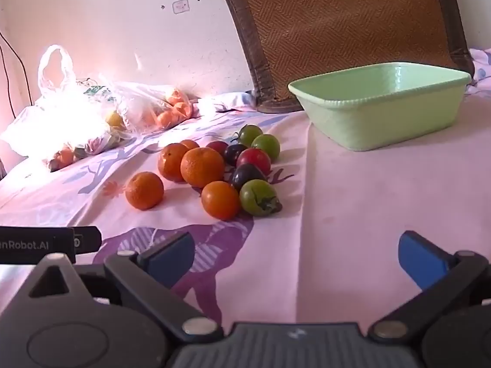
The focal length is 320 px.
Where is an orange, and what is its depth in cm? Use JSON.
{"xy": [202, 166], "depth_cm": 27.9}
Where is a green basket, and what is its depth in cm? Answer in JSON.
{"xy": [368, 107], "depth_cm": 26.2}
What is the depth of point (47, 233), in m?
0.142
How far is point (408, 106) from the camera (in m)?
0.271
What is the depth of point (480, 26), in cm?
48.0
